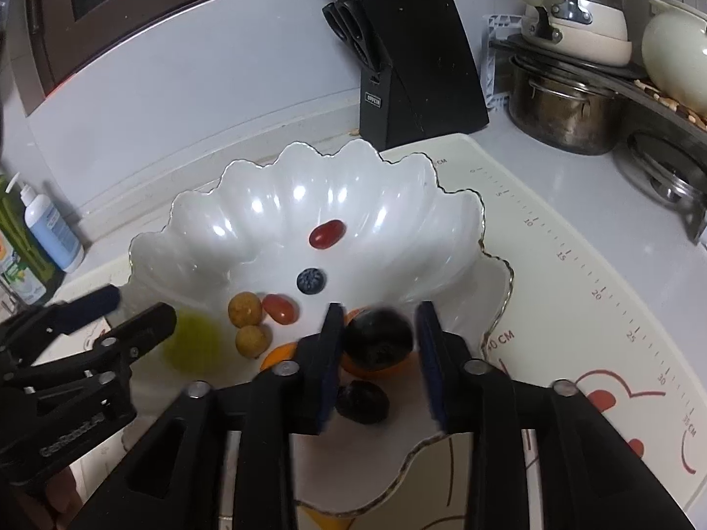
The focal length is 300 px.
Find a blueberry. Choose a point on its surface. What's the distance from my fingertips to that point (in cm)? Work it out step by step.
Where the fingertips would meet: pixel (381, 314), depth ≈ 12.9 cm
Blueberry: pixel (311, 280), depth ≈ 22.0 cm
Ahead = object depth − fingertip depth = 22.0 − 12.9 = 9.1 cm
Right of the fingertips ≈ -5.2 cm
Down from the fingertips ≈ 0.0 cm
Distance = √(ahead² + right² + down²) = √(9.1² + (-5.2)² + 0.0²) = 10.5 cm
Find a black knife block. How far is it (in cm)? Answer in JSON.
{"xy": [425, 91], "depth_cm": 32.3}
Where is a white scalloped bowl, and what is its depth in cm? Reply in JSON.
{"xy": [411, 245], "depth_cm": 23.2}
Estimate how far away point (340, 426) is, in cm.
14.6
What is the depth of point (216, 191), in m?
0.255
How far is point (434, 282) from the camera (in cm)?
20.4
